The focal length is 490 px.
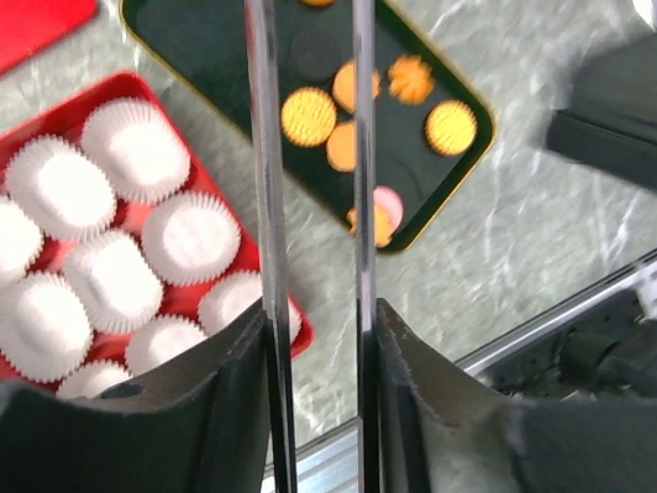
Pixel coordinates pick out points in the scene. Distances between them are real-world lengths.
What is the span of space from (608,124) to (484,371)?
1.176 feet

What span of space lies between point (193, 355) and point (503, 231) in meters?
0.44

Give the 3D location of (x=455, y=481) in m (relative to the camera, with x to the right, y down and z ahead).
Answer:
(0.013, 0.025, 0.051)

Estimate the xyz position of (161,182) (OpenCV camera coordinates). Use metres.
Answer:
(-0.134, -0.052, 0.393)

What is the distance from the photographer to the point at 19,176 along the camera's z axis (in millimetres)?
365

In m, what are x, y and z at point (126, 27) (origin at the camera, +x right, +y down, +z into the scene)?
(-0.158, -0.172, 0.382)

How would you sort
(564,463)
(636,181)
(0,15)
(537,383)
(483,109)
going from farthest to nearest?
(537,383)
(483,109)
(0,15)
(636,181)
(564,463)

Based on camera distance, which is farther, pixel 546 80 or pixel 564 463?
pixel 546 80

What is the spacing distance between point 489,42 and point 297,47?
198 millimetres

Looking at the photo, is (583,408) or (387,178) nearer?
(583,408)

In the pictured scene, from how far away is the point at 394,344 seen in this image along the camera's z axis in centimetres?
10.2

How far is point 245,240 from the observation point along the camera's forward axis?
1.345ft

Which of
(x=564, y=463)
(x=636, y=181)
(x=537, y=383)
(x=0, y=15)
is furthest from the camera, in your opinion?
(x=537, y=383)

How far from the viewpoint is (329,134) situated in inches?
16.89

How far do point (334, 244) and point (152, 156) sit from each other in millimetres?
172

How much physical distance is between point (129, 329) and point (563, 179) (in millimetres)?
445

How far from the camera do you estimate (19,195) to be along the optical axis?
36.5cm

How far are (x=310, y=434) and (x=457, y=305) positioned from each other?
0.19 m

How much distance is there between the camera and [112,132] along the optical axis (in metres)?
0.39

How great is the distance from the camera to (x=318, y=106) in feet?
1.39

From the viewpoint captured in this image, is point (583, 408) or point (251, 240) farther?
point (251, 240)

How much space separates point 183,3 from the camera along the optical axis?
40.9 centimetres

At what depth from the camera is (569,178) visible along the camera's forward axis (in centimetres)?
50.3
